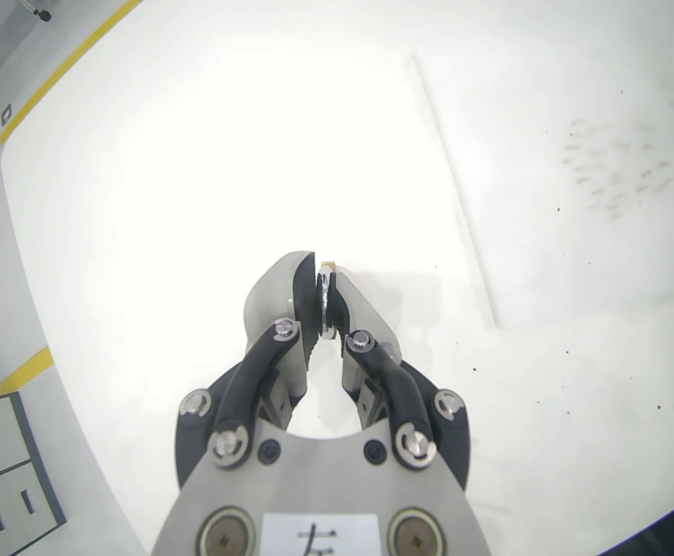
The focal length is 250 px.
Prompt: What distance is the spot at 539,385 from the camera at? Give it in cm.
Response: 15.1 centimetres.

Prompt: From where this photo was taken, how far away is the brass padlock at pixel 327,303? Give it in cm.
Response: 11.1 centimetres.

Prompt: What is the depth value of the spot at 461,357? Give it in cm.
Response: 16.0 centimetres.

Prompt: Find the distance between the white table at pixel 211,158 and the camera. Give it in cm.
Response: 19.3 centimetres.

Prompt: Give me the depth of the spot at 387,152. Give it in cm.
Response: 16.8 centimetres.

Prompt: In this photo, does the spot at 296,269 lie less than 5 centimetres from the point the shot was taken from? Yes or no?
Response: No.

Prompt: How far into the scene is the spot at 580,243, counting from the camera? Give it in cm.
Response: 14.5 centimetres.

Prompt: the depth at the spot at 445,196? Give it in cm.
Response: 16.1 centimetres.

